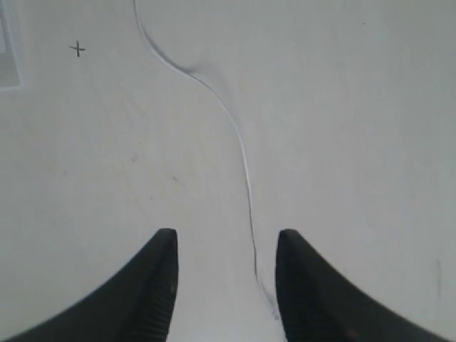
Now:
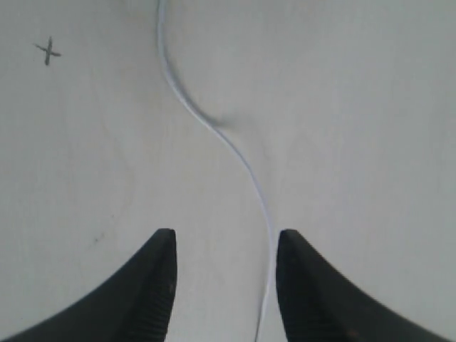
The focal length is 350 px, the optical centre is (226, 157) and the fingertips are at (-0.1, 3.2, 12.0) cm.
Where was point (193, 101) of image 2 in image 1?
[169, 58]
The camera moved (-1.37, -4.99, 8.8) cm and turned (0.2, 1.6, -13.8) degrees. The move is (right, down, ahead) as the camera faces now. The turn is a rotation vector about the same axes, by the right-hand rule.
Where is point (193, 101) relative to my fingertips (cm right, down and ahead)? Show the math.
Match in image 1: (169, 58)
Lens distortion: small
Corrected for the turn = (169, 58) rotated by (-0.2, -1.6, 13.8) degrees = (184, 47)
Disparity in y = 47 - 101 = -54 px
Pixels from centre = 47 - 157 = -110 px
Depth = (focal length × move down - pixels from centre × move ahead) / disparity = (350 × (-4.99) - (-110) × 8.8) / (-54) = (-1746.5 - (-968)) / (-54) = -778.5 / (-54) = 14.4 cm
Right of the camera = (x - centre x) × depth / focal length = (193 - 226) × 14.4 / 350 = -1.4 cm
Down from the camera = (y - centre y) × depth / focal length = (101 - 157) × 14.4 / 350 = -2.3 cm
Offset = (right, down, depth) - fingertips = (-1.4, -2.3, 14.4) - (-0.1, 3.2, 12.0) = (-1.3, -5.5, 2.4) cm
Between the fingers? no
